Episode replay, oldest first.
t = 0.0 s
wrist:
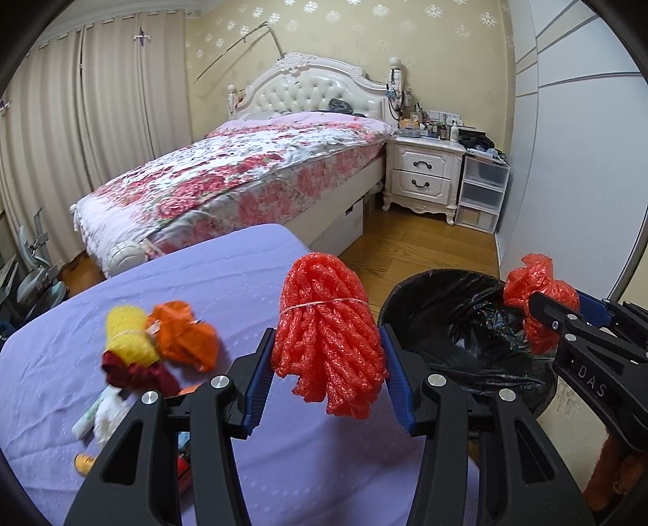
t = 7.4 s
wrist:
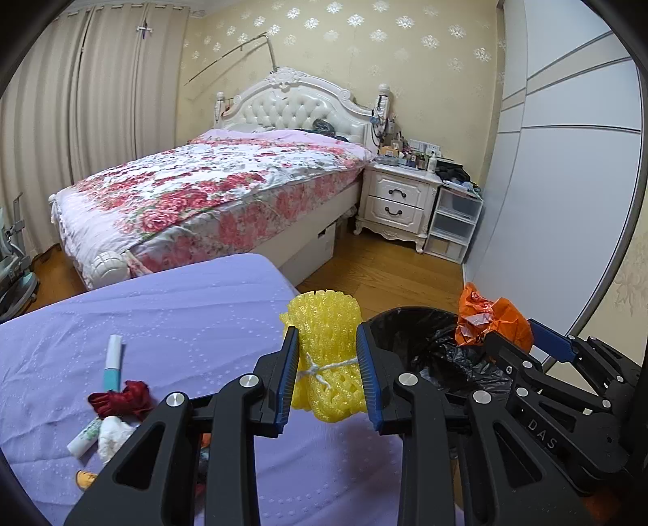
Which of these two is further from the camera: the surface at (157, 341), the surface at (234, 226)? The surface at (234, 226).
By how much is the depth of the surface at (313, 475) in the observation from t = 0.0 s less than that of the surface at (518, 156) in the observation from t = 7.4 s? 27.4 inches.
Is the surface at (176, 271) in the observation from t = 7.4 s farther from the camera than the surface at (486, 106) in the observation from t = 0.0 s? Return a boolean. False
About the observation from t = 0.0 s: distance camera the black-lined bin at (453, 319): 15.4 inches.
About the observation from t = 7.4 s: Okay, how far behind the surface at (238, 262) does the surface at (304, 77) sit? 51.8 inches.
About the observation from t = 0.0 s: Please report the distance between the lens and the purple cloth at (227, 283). 10.3 inches.
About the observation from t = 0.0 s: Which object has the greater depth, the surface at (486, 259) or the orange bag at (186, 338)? The surface at (486, 259).
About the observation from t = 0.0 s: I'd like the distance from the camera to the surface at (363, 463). 4.6 inches.
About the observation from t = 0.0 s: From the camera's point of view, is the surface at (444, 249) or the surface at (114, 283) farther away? The surface at (444, 249).
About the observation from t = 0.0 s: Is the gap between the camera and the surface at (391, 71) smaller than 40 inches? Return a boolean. False
